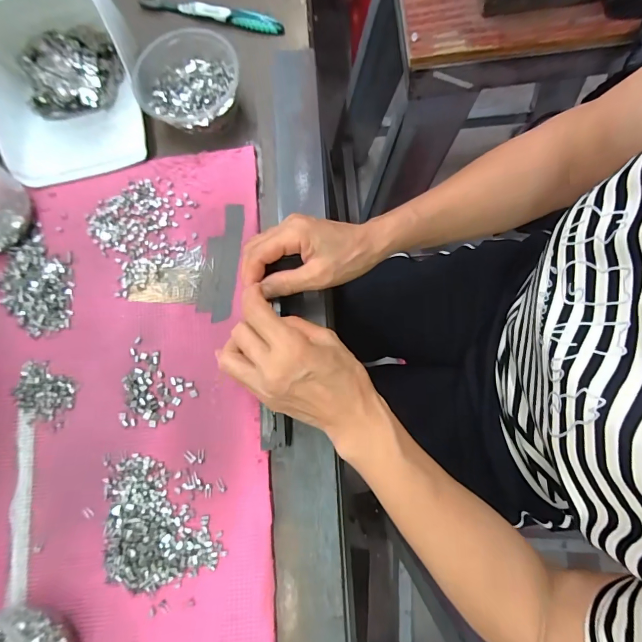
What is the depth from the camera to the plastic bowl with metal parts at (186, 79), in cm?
39.7
